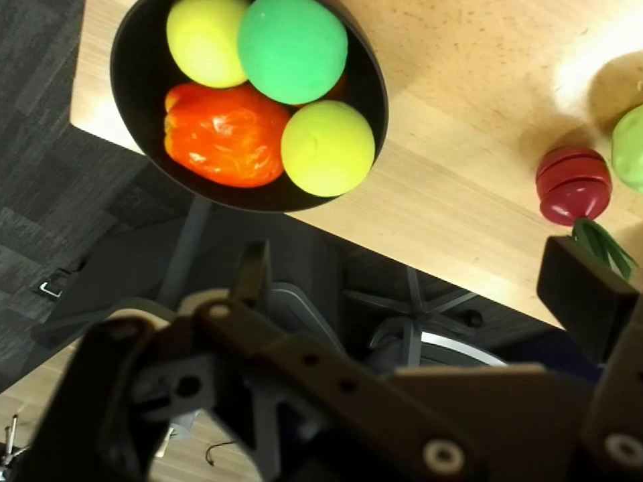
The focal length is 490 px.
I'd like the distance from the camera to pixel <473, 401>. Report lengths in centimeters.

8.7

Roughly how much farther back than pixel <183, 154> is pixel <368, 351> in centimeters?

131.7

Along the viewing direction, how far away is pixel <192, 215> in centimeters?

126.5

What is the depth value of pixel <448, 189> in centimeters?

42.0

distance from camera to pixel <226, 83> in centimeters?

30.5

